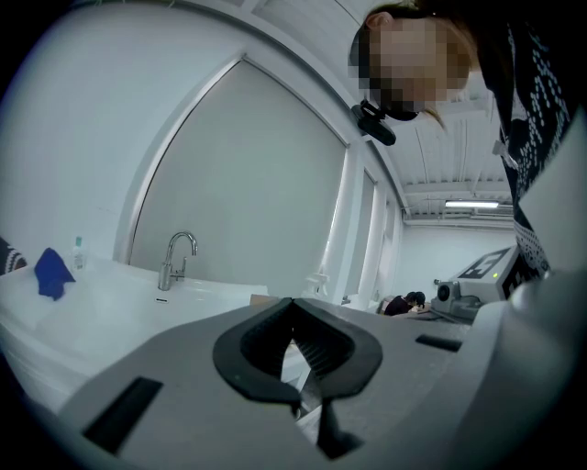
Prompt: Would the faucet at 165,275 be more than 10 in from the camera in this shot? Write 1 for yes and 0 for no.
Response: 1

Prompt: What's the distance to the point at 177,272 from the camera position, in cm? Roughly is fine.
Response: 47 cm

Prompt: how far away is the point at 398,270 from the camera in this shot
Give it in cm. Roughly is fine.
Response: 287 cm

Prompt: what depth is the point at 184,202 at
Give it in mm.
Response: 643 mm

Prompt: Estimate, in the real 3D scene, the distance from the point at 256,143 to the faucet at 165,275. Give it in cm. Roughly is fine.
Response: 96 cm

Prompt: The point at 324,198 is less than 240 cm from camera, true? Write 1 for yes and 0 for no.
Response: 1

